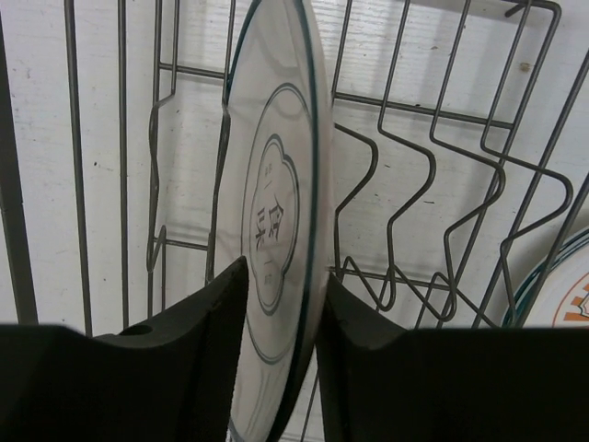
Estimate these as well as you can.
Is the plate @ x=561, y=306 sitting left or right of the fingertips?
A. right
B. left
A
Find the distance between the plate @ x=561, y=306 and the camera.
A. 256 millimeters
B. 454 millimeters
A
